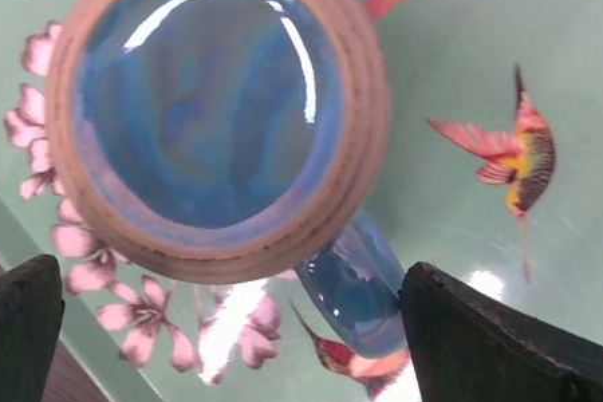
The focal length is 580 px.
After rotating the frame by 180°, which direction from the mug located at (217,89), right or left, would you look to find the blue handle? Left.
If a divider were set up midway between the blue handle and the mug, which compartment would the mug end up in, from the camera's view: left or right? Left.
